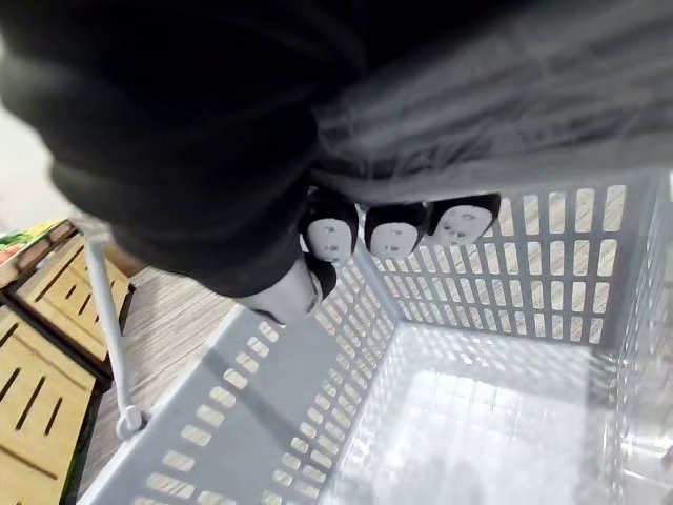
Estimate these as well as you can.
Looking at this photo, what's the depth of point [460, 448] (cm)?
Roughly 26.3 centimeters.
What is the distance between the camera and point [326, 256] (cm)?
10.5 centimeters from the camera.
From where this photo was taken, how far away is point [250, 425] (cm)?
About 21.6 centimeters from the camera.
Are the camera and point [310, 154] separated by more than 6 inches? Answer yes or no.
no
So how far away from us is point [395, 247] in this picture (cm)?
It's about 10.2 centimeters away.
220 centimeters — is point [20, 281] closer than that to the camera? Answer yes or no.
yes
